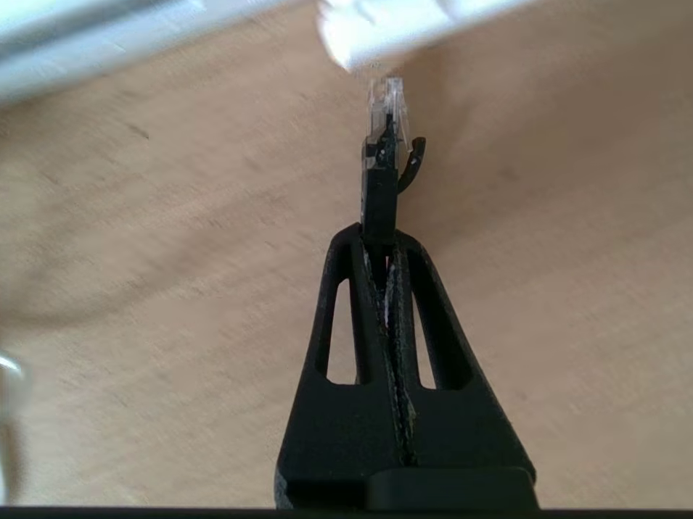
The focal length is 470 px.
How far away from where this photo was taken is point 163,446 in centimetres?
15.0

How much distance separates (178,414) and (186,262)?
0.163ft

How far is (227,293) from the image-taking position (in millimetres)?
147

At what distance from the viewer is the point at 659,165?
0.503ft

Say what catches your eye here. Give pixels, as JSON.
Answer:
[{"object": "clear plug", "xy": [387, 106]}]

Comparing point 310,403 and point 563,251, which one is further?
point 563,251

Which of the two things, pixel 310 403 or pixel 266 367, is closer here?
pixel 310 403

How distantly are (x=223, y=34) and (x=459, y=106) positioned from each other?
0.07m

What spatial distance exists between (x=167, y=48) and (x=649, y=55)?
151 millimetres

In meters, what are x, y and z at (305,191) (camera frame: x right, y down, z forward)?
(-0.013, -0.021, 0.147)

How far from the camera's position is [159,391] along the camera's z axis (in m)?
0.15

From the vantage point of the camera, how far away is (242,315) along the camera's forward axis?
0.15 meters

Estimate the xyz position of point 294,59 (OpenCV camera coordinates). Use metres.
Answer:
(-0.016, -0.061, 0.142)

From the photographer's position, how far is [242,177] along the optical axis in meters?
0.14

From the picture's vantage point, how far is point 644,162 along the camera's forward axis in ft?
0.50

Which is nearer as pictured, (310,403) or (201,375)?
(310,403)

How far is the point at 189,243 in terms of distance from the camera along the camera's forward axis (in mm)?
145

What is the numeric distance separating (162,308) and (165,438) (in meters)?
0.04
